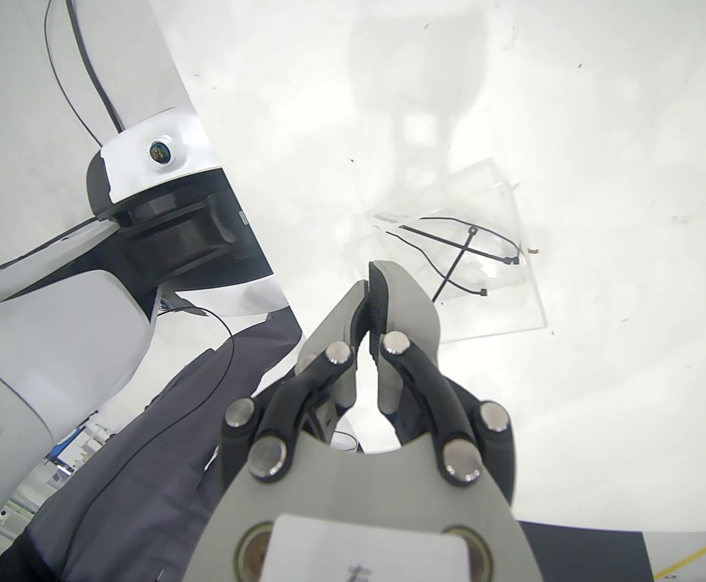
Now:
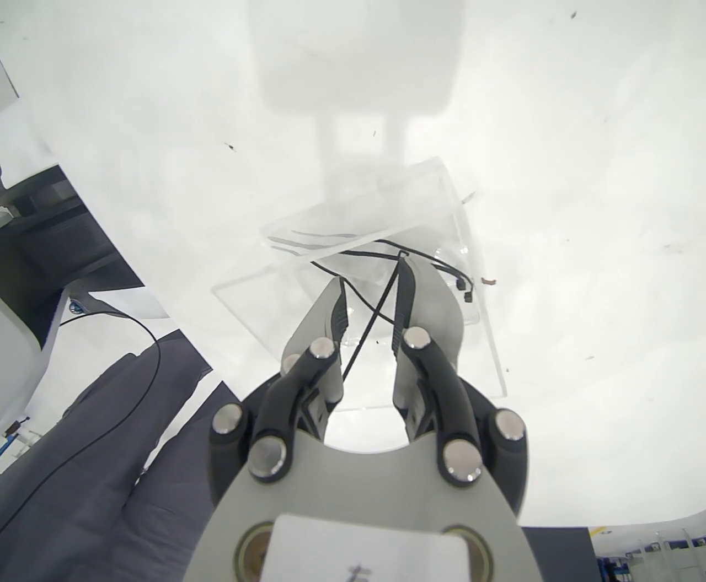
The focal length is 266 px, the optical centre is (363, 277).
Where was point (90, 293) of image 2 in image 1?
[177, 292]
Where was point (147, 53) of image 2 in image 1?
[304, 102]
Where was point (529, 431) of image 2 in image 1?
[578, 401]
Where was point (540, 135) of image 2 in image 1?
[563, 140]
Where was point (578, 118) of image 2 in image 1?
[589, 128]
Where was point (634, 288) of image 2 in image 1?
[655, 254]
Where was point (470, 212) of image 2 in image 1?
[517, 196]
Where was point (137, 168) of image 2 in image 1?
[283, 175]
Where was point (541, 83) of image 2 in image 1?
[561, 108]
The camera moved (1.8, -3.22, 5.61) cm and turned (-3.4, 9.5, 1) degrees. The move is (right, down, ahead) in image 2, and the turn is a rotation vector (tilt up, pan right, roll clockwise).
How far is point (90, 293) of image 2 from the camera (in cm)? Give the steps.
In image 1: (177, 292)
Lens distortion: too large to triangulate
Depth by eye ≈ 69.4 cm
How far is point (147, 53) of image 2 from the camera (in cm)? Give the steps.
In image 1: (304, 102)
Lens distortion: too large to triangulate
Depth by eye ≈ 8.9 cm
